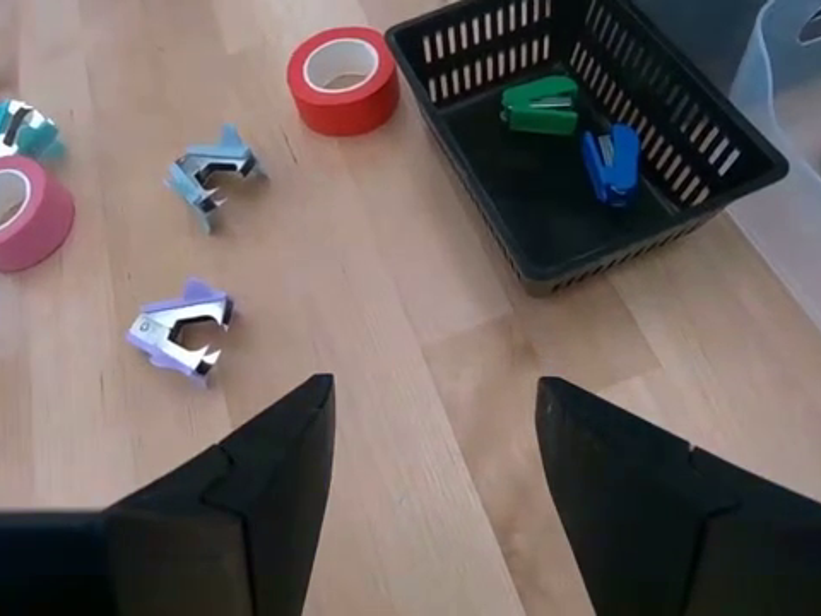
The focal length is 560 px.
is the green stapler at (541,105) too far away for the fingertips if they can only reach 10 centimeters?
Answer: Yes
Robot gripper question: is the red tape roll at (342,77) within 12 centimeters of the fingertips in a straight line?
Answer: No
